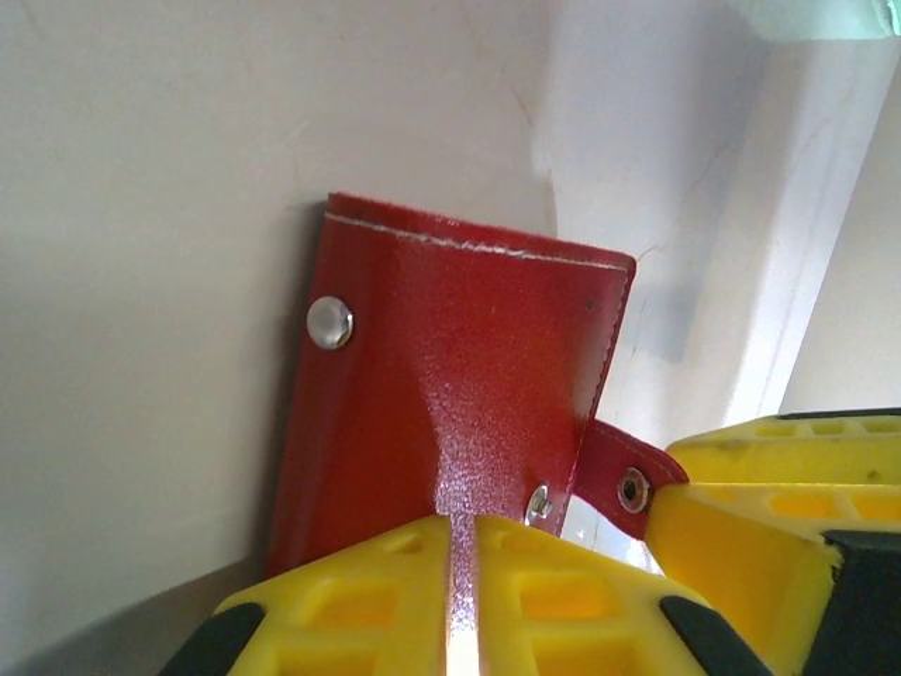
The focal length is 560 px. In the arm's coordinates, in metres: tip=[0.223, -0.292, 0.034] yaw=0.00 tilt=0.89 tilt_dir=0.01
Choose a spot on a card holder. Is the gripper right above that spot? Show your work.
Card holder: at (451, 380)
Spot straight below the gripper: (387, 498)
Offset right in the image: about 0.002 m
Offset up in the image: about 0.030 m
Image right, in the arm's axes = (cos(yaw), sin(yaw)) = (cos(0.00), sin(0.00)) = (1.000, 0.000)
Image up, in the arm's axes = (-sin(yaw), cos(yaw)) = (0.000, 1.000)
Move = offset right * image right + offset up * image up = 0.002 * (1.000, 0.000) + 0.030 * (0.000, 1.000) = (0.002, 0.030) m
Target = tip + move = (0.223, -0.292) + (0.002, 0.030) = (0.225, -0.262) m
Length of the move = sqrt(0.002^2 + 0.030^2) = 0.030 m
Lined up (within 0.02 m)? 0.030 >= 0.02, so no
